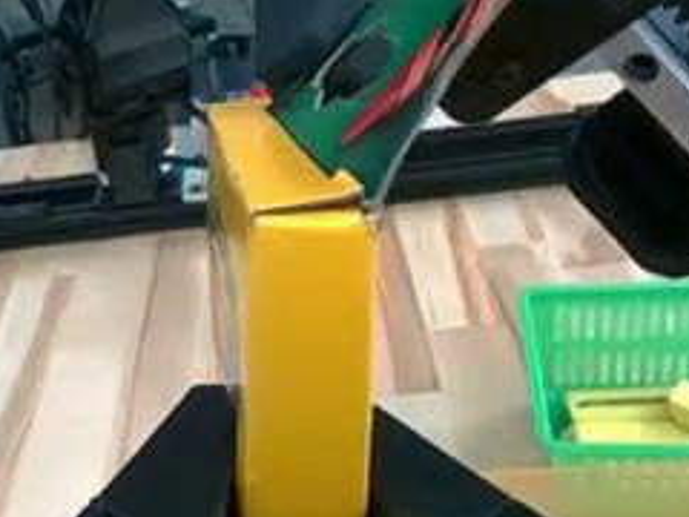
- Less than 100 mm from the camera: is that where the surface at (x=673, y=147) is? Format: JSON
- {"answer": false}
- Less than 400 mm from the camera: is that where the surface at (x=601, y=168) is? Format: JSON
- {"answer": true}
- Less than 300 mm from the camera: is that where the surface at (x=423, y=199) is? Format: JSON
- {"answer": false}
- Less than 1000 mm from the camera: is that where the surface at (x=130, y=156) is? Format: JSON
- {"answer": true}
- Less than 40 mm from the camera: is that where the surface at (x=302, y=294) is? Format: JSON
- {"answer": false}
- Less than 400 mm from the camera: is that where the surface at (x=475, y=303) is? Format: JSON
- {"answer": false}
